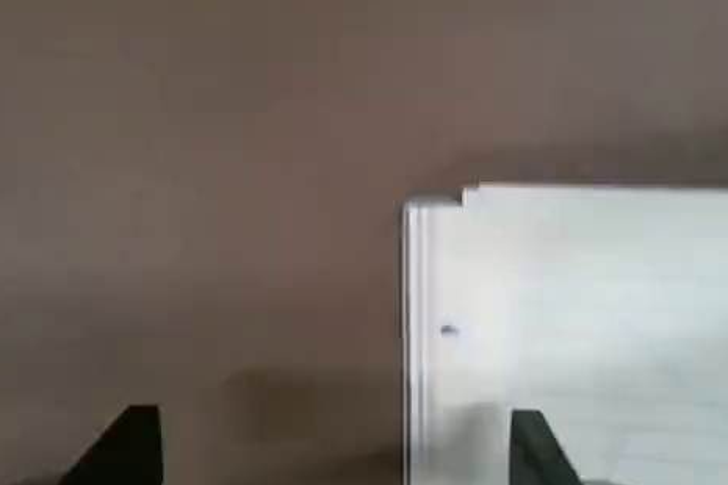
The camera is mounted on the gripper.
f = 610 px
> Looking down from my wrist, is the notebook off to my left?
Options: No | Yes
No
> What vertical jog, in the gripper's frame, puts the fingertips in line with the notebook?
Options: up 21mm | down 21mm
up 21mm
